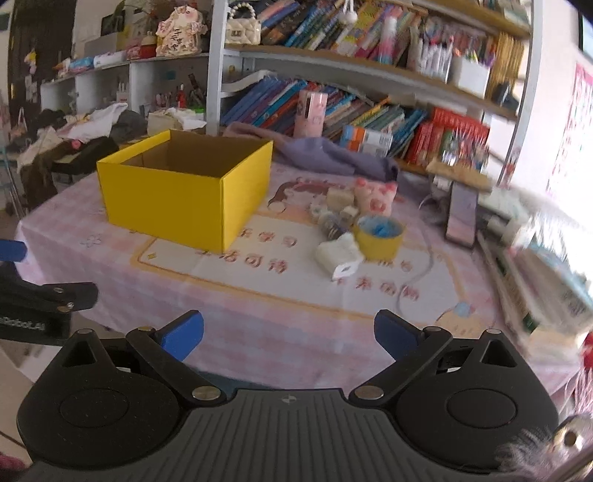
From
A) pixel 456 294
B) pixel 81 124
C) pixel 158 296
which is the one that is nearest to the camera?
pixel 158 296

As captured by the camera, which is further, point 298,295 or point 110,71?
point 110,71

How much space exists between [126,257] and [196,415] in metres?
0.381

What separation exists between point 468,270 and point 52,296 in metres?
0.568

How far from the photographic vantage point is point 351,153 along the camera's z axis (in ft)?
2.298

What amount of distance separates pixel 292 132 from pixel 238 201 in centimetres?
54.0

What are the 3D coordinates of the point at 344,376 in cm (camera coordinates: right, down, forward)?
(7.7, 17.3, 33.9)

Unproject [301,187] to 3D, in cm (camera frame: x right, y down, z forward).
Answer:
(3.2, -13.5, 61.0)

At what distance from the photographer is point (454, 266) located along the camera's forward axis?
1.436ft

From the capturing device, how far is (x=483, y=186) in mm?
529

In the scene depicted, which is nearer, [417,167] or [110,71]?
[417,167]

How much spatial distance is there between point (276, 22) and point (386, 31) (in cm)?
32.6

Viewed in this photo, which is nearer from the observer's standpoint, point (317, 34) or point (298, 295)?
point (298, 295)

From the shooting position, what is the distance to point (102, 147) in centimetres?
71.0

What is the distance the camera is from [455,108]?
2.581ft

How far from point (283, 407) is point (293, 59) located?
918 millimetres

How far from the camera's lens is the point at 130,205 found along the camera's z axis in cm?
38.1

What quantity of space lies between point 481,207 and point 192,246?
0.608m

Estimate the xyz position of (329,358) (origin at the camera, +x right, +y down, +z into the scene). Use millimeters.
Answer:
(52, 136, 319)

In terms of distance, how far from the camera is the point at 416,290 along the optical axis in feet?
1.238

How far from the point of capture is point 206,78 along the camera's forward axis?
3.141ft

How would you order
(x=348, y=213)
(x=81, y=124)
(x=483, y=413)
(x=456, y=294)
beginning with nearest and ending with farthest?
1. (x=483, y=413)
2. (x=456, y=294)
3. (x=348, y=213)
4. (x=81, y=124)

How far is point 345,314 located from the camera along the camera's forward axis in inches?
12.93
